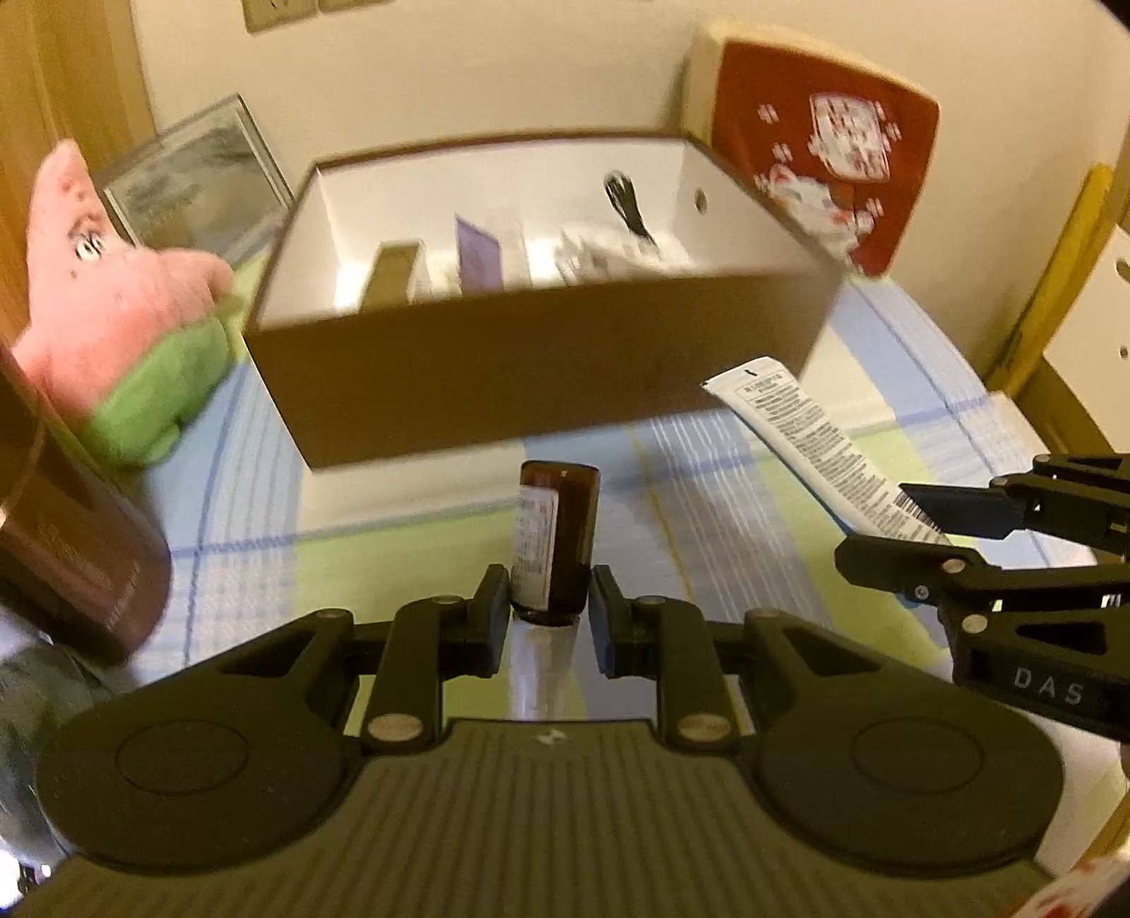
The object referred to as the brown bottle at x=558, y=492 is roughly 4.7 cm long.
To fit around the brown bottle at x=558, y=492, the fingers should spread 2.2 cm.
